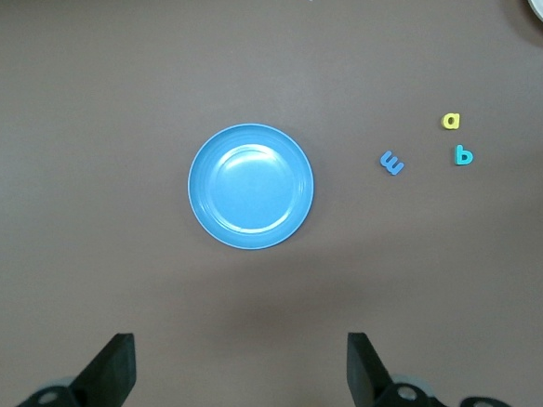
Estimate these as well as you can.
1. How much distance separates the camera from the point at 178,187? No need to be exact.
~59 cm.
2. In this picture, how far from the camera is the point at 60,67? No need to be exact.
~58 cm.
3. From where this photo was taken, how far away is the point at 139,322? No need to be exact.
~61 cm.
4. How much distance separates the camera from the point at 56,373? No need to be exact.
~62 cm.
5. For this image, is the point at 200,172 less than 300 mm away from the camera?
No.
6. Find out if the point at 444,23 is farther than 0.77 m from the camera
No.
